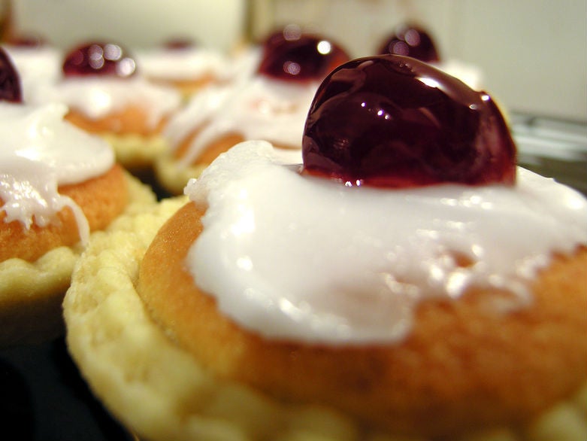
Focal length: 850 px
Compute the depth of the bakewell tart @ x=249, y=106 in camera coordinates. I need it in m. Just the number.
0.163
